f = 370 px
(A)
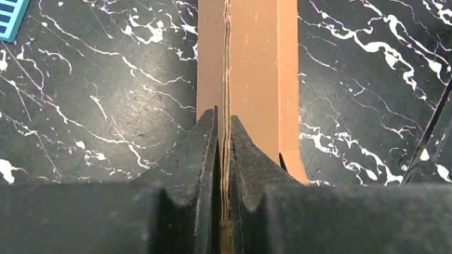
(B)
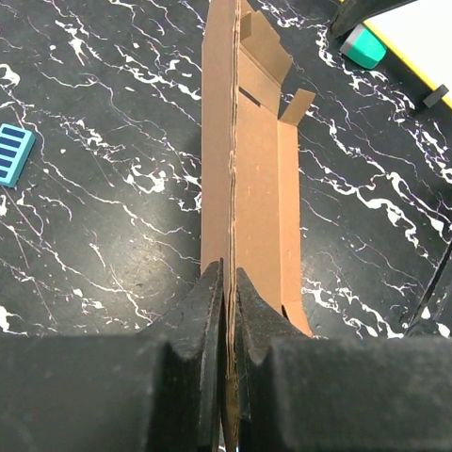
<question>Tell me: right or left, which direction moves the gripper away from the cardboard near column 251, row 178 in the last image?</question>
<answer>Left.</answer>
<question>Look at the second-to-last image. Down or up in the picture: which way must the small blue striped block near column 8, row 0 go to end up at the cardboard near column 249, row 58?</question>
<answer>Down.</answer>
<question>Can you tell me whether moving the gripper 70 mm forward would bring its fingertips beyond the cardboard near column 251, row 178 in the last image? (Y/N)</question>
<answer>N.</answer>
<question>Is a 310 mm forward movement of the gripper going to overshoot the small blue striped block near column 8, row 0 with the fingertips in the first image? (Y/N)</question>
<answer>Y.</answer>
